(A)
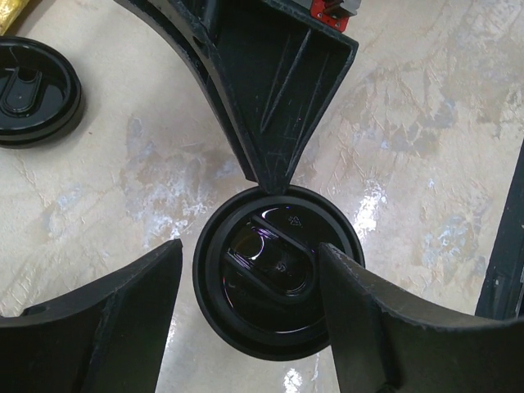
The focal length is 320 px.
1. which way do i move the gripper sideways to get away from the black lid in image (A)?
right
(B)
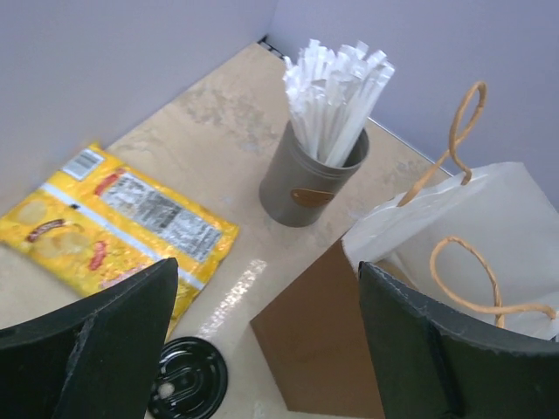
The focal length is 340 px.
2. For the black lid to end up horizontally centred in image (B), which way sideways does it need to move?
right
